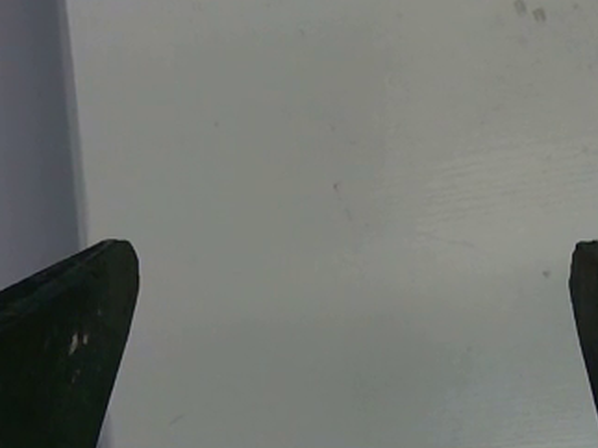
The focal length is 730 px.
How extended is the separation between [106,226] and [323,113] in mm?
167

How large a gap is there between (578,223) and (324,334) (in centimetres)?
15.1

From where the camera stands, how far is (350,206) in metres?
0.401

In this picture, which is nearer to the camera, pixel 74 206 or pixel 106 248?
pixel 106 248

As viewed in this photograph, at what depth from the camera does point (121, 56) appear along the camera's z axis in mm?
477

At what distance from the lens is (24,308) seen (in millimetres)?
110

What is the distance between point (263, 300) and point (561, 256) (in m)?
0.171

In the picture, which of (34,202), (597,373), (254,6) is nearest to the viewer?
(597,373)

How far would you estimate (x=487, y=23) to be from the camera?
1.199ft

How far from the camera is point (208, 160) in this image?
1.460 ft

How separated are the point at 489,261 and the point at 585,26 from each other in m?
0.128

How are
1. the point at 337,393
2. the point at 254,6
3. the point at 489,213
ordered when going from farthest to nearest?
the point at 254,6 > the point at 337,393 > the point at 489,213

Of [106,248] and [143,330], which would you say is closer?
[106,248]

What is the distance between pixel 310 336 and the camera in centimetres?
41.3

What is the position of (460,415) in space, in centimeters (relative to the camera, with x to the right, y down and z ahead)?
(8.3, 9.9, 37.3)

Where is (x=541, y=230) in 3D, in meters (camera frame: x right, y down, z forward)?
(0.122, 0.003, 0.353)

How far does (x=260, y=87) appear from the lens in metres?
0.428

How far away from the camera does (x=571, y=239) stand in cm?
34.7

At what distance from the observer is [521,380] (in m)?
0.358

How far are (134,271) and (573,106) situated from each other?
263mm

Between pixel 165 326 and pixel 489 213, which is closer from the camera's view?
pixel 489 213

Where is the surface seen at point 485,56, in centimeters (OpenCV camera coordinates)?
(9.8, -8.8, 36.6)

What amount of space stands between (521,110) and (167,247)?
0.229 meters
